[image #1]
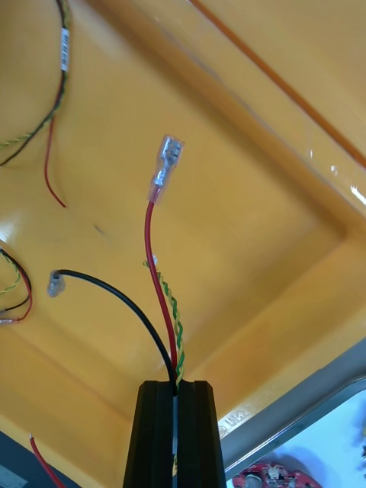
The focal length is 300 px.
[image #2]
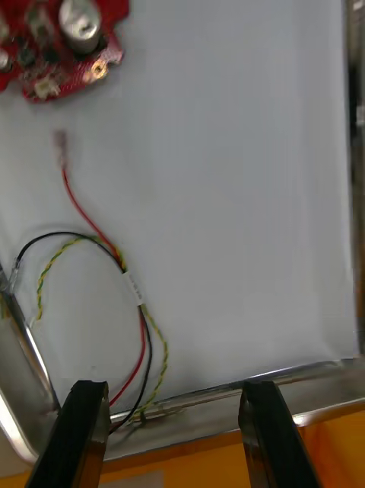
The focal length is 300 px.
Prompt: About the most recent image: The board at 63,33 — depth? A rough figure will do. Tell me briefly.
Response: 0.13 metres or so.

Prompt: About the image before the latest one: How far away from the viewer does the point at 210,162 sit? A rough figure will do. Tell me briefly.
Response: Estimated at 0.21 metres.

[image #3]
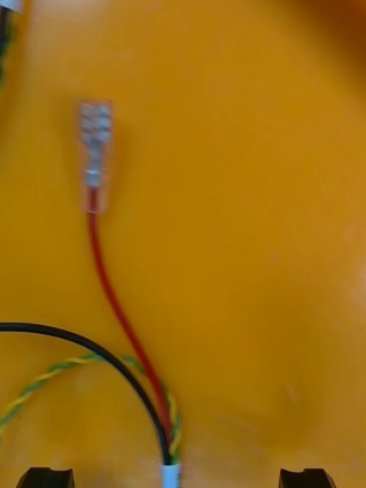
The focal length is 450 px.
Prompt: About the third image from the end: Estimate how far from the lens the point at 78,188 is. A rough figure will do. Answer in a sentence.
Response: I'd estimate 0.23 metres.

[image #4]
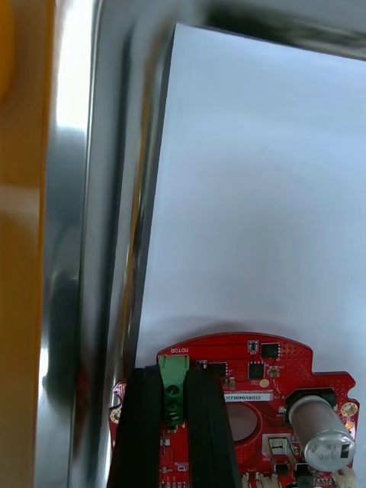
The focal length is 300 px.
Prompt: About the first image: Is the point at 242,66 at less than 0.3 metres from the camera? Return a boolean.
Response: True

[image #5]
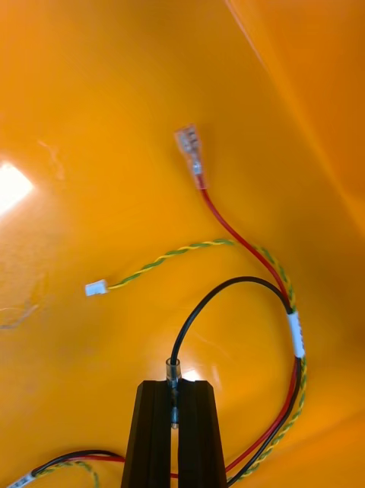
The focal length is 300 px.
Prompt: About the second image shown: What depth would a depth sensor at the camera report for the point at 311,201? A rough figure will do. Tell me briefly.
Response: Looks like 0.18 metres.

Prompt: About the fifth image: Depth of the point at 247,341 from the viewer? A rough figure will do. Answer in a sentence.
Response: It's 0.14 metres away.

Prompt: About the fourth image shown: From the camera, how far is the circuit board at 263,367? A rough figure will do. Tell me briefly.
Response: Depth: 0.12 metres.

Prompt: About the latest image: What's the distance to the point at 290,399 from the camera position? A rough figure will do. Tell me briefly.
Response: About 0.15 metres from the camera.

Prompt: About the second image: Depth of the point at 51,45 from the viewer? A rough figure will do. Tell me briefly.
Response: Looks like 0.13 metres.

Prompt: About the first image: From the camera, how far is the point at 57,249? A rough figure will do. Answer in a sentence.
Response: It's about 0.25 metres away.

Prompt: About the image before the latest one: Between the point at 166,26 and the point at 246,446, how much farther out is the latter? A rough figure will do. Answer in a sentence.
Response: It's 0.03 metres farther away.

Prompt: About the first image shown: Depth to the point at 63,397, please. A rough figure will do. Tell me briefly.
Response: Close to 0.28 metres.

